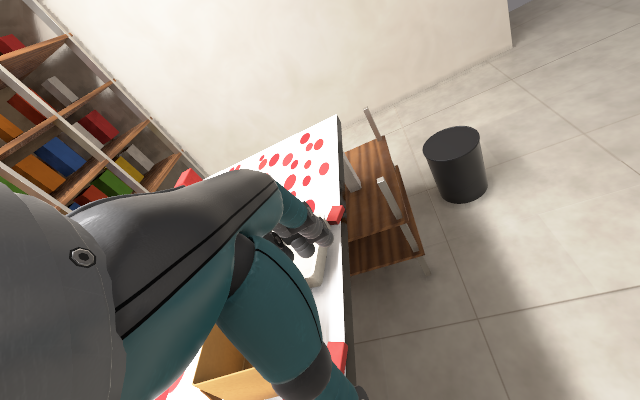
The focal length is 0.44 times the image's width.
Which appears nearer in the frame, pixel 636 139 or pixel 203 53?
pixel 636 139

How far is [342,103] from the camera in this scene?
2.715m

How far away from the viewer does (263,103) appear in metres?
2.736

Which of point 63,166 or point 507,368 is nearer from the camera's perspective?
point 507,368

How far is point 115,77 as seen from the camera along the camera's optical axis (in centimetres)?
261.7

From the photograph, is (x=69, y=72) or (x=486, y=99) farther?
(x=69, y=72)

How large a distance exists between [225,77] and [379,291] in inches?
86.85

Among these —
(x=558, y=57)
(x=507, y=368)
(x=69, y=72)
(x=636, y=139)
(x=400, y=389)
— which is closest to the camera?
(x=507, y=368)

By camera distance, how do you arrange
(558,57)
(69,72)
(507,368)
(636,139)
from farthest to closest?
(69,72), (558,57), (636,139), (507,368)

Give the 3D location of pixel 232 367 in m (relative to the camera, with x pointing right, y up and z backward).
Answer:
(-0.171, -0.327, -0.578)

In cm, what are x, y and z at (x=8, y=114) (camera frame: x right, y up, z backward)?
(-255.5, 70.1, -242.8)

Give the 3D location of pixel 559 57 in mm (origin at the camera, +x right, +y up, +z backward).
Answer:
(1627, 968, -2010)

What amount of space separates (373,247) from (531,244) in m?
0.659

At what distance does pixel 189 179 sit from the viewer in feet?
4.594

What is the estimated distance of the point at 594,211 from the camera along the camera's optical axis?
1218mm

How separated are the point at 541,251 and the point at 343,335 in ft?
3.576

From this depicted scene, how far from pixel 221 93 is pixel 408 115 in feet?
5.460

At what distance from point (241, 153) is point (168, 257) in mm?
3174

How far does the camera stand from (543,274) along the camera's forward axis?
45.29 inches

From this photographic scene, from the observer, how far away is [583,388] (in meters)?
0.887

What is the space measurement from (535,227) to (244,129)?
2.476 meters

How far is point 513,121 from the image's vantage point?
5.921 feet

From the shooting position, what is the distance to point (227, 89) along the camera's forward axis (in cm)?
266.0
